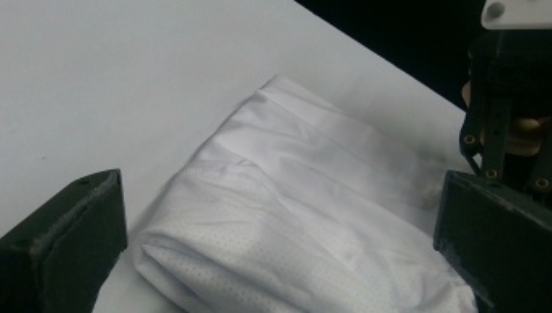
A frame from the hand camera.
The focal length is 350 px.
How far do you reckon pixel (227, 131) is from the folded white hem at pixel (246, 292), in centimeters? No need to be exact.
The distance from pixel (227, 131) to the folded white hem at pixel (246, 292) is 11 centimeters.
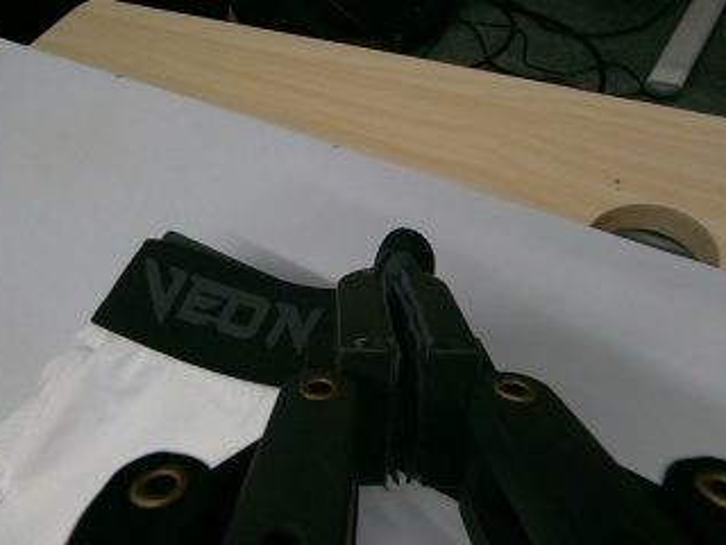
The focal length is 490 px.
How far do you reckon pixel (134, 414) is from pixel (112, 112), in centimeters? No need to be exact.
The distance from pixel (134, 414) to pixel (112, 112) is 22 centimeters.
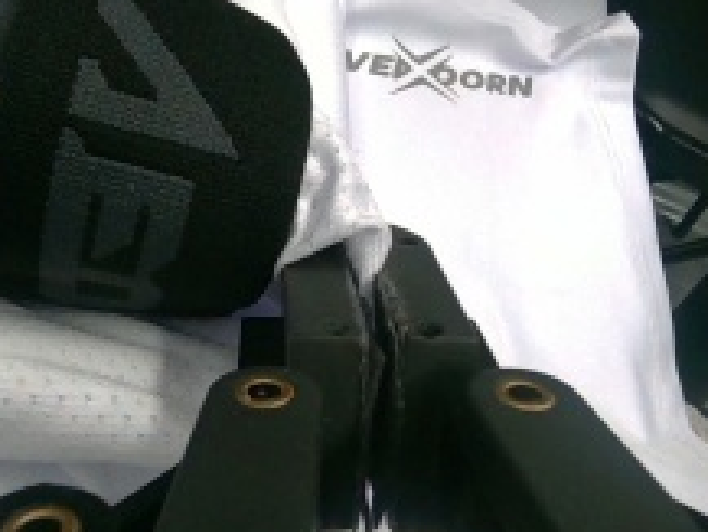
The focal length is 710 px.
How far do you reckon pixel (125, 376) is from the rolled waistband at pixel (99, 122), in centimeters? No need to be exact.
The distance from pixel (125, 376) to the rolled waistband at pixel (99, 122) is 3 centimeters.
